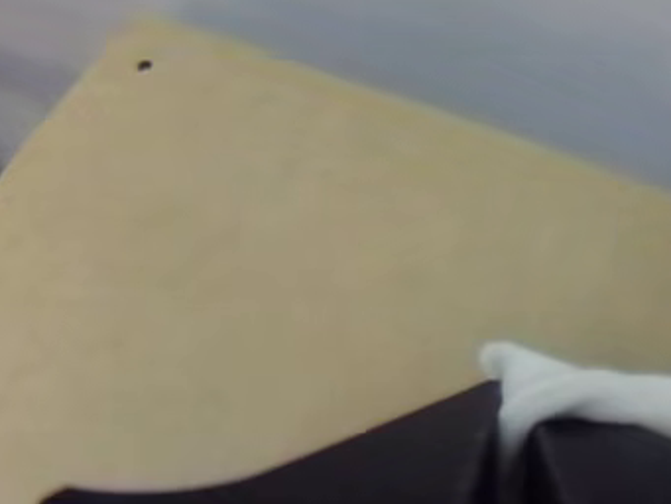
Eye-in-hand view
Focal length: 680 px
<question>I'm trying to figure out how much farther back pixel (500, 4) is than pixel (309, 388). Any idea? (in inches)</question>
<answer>Roughly 2.7 inches</answer>
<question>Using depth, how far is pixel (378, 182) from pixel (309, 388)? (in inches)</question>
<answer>Roughly 3.2 inches</answer>
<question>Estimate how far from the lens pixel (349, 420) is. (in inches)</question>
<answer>Roughly 7.9 inches</answer>
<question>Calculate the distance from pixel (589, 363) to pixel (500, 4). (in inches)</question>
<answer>Roughly 6.3 inches</answer>
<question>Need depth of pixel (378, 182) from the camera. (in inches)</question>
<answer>Roughly 9.7 inches</answer>
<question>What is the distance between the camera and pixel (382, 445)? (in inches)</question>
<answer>Roughly 2.9 inches</answer>
